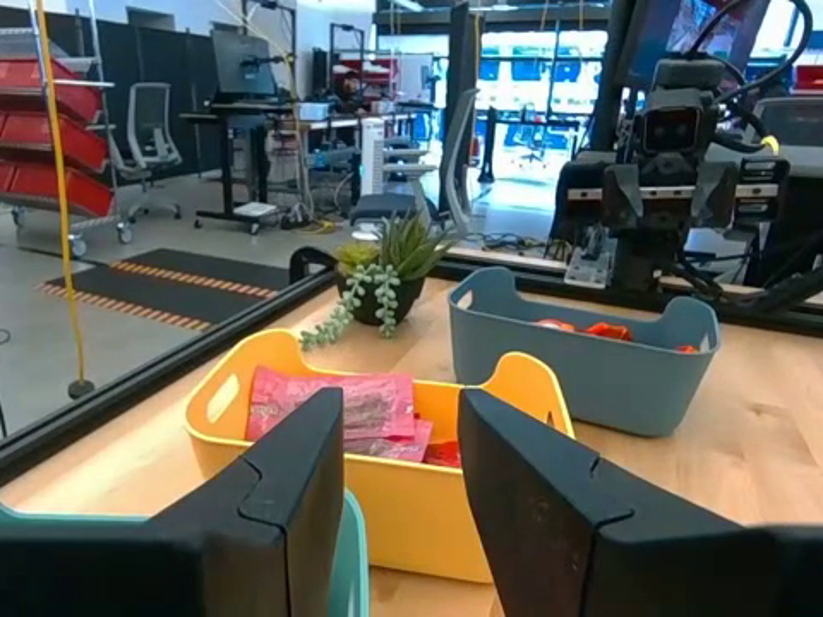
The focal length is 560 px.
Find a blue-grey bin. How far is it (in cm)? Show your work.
Position in the image: (628, 383)
Endpoints: (451, 331), (704, 373)
Apparent size = √((704 - 451)² + (373 - 331)²) = 256 px
Physical size ≈ 18.2 cm
Distance from the camera = focal length · physical size / apparent size = 560 · 18.2 / 256 = 39.8 cm
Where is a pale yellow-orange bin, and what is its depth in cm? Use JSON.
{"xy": [422, 537], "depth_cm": 27.0}
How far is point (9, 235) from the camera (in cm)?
409.5
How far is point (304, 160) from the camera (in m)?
4.21
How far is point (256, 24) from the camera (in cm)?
416.2
